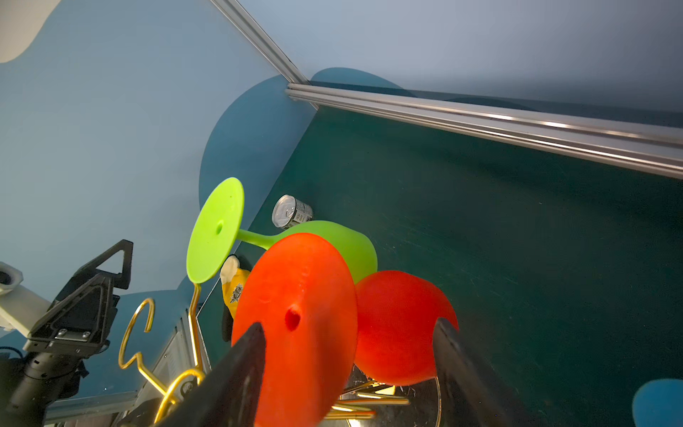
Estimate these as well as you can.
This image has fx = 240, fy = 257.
Measured from the camera, pixel 448,23 is 29.1 cm away.
As for pixel 270,305 and pixel 617,403, the farther away is pixel 617,403.
Pixel 498,295 lies at roughly 31.2 cm from the camera.
Pixel 528,214 appears at a camera distance of 32.6 cm.
Pixel 531,229 has a depth from the camera of 31.8 cm.
Measured in 3D, the distance from pixel 531,229 to pixel 528,214 is 2.1 cm.
Pixel 589,179 lies at roughly 30.1 cm from the camera.
